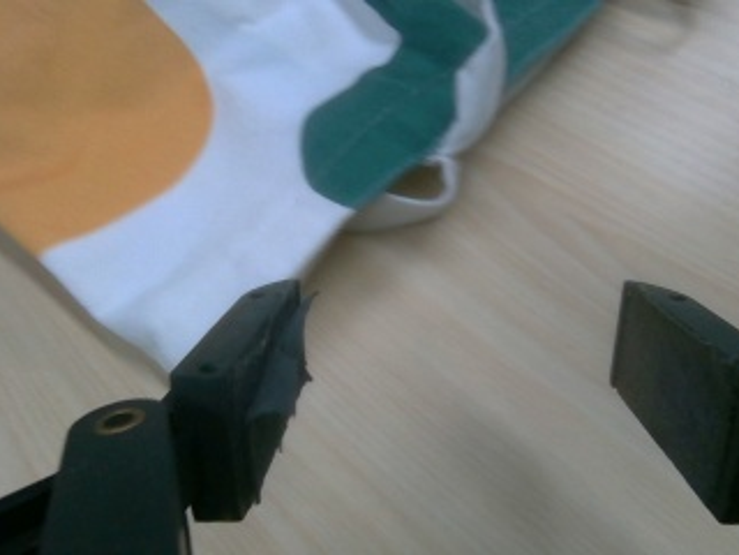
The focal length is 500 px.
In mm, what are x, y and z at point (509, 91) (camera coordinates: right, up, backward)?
(62, 82, -217)

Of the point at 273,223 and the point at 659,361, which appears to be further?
the point at 273,223

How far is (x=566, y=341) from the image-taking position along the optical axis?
6.41 inches

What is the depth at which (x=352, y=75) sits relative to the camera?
227 millimetres

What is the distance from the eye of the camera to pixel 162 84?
0.782 ft

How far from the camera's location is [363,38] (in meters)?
0.235

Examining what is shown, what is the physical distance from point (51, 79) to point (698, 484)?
0.948 ft

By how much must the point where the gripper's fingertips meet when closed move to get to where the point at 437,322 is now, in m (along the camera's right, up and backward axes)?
(0.005, -0.009, -0.060)

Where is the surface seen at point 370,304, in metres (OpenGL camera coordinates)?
(0.001, -0.009, -0.176)

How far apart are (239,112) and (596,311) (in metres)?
0.169

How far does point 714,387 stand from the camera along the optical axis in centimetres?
6.7

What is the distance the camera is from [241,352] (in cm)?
7.2

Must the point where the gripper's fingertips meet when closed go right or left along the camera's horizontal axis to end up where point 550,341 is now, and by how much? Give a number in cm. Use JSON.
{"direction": "right", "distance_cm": 4.2}

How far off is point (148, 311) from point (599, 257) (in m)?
0.159

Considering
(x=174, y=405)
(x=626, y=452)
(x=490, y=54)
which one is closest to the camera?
(x=174, y=405)

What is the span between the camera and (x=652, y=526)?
13.3 cm

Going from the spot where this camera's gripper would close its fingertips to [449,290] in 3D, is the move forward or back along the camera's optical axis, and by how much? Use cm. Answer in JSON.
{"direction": "forward", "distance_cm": 6.5}

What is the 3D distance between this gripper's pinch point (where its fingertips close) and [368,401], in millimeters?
61

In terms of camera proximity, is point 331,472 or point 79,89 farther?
point 79,89

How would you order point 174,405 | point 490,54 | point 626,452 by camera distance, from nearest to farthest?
point 174,405 < point 626,452 < point 490,54

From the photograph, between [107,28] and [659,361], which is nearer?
[659,361]

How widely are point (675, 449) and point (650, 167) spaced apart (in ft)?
0.512

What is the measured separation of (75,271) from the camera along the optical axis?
0.189 m

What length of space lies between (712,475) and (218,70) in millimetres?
242

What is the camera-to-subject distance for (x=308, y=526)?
142 mm

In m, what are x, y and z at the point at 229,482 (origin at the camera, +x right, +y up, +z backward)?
(-0.019, -0.027, -0.069)

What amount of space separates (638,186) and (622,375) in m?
0.129
